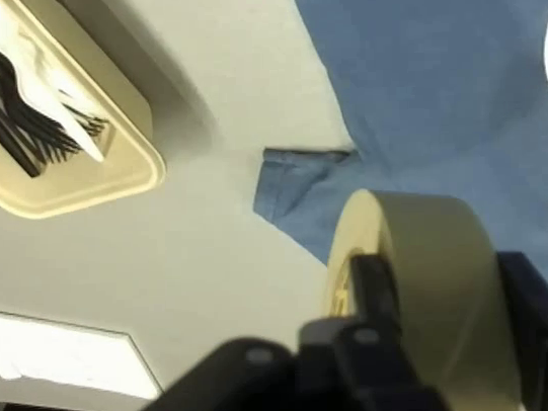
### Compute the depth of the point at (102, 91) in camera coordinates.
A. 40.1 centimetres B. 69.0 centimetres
A.

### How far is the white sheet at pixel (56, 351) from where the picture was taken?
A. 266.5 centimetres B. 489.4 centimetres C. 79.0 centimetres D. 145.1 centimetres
C.

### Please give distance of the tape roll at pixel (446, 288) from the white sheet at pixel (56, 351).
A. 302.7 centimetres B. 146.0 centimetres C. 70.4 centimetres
C.

